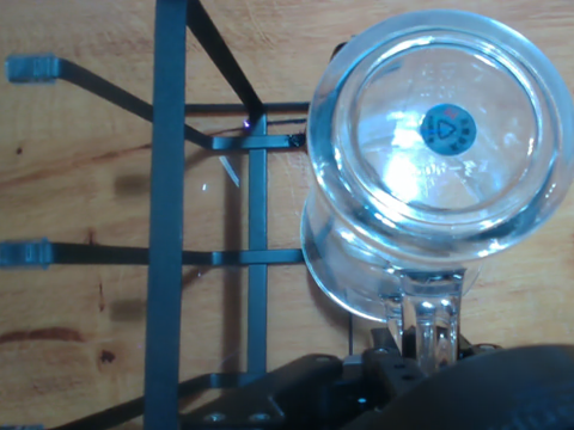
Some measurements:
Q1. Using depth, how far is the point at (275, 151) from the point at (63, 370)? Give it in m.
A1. 0.202

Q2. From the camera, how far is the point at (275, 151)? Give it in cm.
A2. 36.5

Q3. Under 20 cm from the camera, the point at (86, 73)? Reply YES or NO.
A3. NO.

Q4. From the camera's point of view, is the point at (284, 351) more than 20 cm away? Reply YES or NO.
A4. YES.

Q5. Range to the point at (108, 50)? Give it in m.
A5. 0.393

